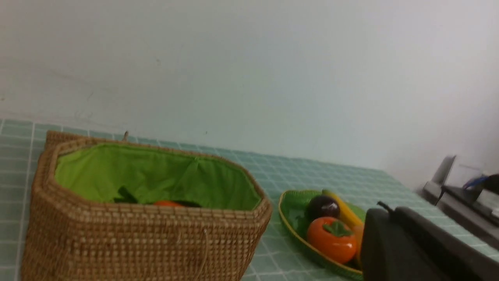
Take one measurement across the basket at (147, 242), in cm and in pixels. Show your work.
Physical size ≈ 24.6 cm
Opposite edges: (30, 205), (261, 236)
Apparent size = √((261 - 30)² + (236 - 205)²) = 233 px
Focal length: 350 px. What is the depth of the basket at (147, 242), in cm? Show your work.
Depth = focal length × physical size / apparent size = 350 × 24.6 / 233 = 37.0 cm
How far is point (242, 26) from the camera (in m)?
0.761
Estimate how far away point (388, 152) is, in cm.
122.0
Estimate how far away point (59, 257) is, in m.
0.336
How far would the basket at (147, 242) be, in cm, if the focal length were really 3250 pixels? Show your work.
Depth = focal length × physical size / apparent size = 3250 × 24.6 / 233 = 343.1 cm
